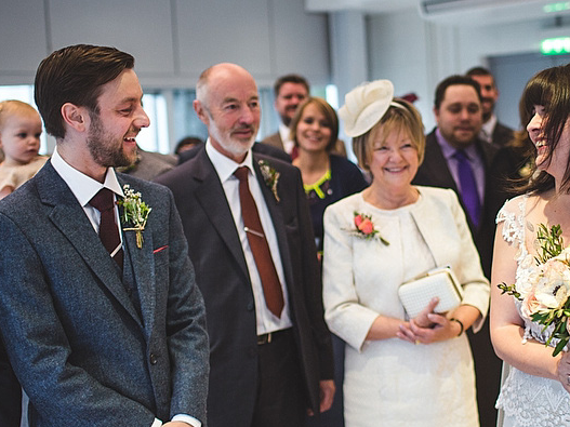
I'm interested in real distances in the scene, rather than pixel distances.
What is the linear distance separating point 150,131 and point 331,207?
5.80 m

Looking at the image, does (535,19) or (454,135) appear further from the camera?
(535,19)

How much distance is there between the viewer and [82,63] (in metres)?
2.39

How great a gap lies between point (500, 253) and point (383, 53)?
310 inches

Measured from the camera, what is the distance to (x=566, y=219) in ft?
7.67

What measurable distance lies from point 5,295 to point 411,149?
5.42 ft

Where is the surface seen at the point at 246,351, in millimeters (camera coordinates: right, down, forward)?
(-135, 491, 3124)

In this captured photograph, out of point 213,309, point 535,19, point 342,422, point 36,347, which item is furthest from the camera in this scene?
point 535,19

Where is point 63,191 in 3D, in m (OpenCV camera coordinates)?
(-0.58, -0.06, 2.34)

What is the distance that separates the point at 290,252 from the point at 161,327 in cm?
101

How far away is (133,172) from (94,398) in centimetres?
245

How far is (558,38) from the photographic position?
8.42m

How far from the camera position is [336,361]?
4.22 m

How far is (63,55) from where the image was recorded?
2411 millimetres

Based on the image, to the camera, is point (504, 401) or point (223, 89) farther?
point (223, 89)

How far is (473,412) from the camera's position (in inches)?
127

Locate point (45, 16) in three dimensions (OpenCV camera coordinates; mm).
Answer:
(-2056, -1707, 7711)

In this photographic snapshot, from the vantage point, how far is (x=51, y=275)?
2253 millimetres

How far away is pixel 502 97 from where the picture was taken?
935 cm

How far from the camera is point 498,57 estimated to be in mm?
9350

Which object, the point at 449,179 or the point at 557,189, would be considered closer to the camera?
the point at 557,189

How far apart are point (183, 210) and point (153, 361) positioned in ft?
3.22

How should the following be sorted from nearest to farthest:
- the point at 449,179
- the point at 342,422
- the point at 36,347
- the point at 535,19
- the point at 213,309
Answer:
the point at 36,347 < the point at 213,309 < the point at 342,422 < the point at 449,179 < the point at 535,19
